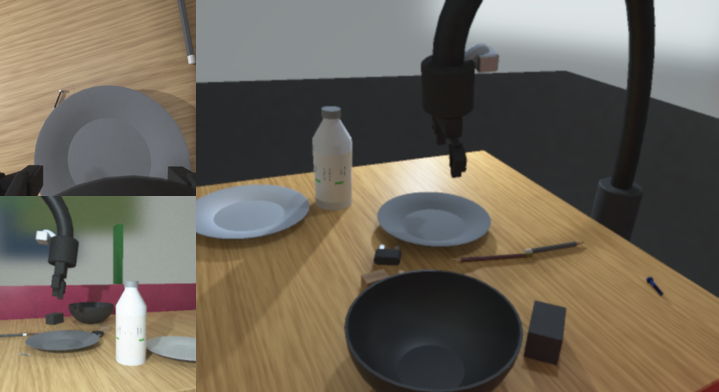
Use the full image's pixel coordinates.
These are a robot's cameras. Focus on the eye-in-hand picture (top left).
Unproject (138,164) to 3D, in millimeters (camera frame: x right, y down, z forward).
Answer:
(50, 83, 251)

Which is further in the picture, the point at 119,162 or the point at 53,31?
the point at 53,31

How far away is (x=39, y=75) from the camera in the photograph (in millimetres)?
286

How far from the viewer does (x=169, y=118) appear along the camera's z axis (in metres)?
0.237

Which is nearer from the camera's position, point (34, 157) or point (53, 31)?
point (34, 157)

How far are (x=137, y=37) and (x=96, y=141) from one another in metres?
0.151

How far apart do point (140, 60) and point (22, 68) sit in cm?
17.0

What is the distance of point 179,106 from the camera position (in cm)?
25.6

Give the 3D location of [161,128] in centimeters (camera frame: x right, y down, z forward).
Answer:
(7.6, 3.7, 24.2)

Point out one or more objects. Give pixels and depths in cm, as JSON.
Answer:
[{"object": "bolt", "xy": [58, 98], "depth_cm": 27.4}, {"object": "pencil", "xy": [186, 32], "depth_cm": 25.6}, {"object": "plate", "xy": [107, 138], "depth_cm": 25.9}]

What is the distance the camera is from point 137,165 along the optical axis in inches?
9.88

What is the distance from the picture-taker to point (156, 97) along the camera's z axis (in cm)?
26.0

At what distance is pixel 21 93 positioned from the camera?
0.287 meters

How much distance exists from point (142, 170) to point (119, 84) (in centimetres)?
11.3

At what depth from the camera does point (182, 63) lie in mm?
261

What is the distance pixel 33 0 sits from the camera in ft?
0.985

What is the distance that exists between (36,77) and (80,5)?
12.2 centimetres
